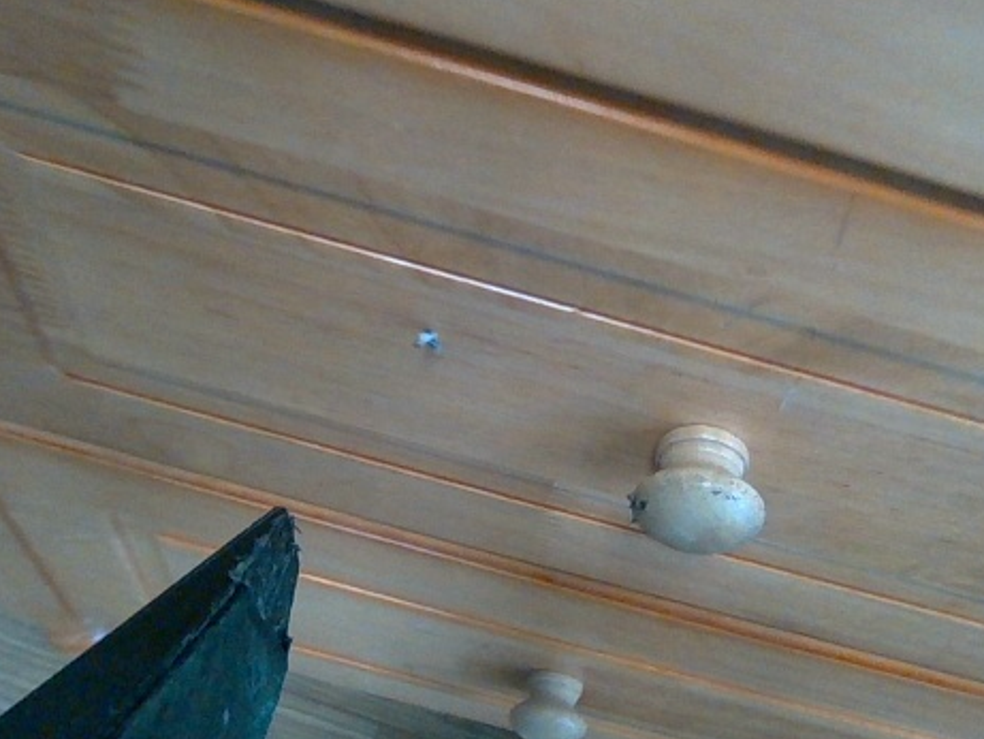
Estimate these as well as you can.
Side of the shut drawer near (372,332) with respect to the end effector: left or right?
left

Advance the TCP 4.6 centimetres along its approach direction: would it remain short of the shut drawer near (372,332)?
yes

